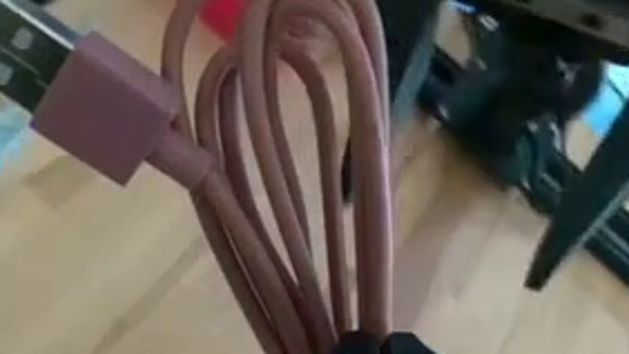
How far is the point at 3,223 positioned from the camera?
478 mm

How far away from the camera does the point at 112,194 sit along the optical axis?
52.7 cm

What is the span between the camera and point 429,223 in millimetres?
659

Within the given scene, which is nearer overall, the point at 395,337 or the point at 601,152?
the point at 395,337

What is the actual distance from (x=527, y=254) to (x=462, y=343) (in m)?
0.142

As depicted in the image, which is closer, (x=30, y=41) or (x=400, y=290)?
(x=30, y=41)

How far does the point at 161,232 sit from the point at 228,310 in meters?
0.075

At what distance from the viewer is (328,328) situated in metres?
0.115

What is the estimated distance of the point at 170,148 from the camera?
0.106 metres

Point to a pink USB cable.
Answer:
[286,125]

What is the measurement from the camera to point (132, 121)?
0.103 metres

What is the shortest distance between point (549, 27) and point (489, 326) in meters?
0.460

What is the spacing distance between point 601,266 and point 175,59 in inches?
27.80

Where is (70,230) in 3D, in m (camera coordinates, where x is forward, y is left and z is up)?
(0.496, 0.168, -0.037)

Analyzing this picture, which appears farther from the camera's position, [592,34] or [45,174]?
[45,174]

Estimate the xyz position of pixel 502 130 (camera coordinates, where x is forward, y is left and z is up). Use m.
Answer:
(0.726, -0.189, 0.046)

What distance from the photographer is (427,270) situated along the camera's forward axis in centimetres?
62.5

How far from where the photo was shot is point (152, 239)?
0.522 meters
